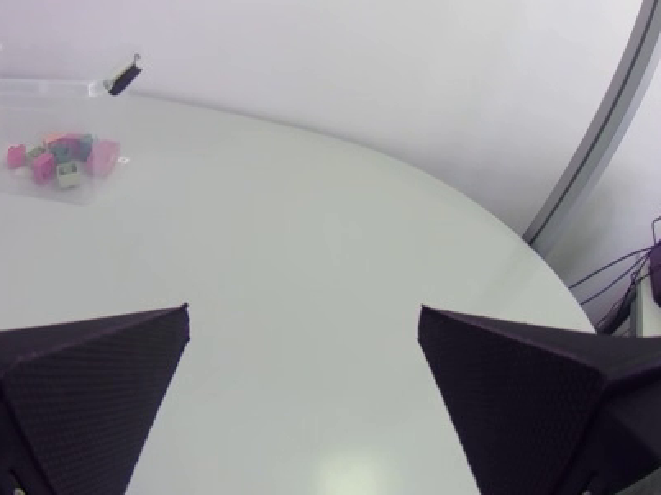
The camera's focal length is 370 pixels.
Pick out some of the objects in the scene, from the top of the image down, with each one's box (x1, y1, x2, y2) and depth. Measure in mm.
1. pink cube: [85, 139, 120, 177], 457 mm
2. pink cube: [31, 152, 56, 184], 385 mm
3. green cube: [56, 162, 82, 188], 399 mm

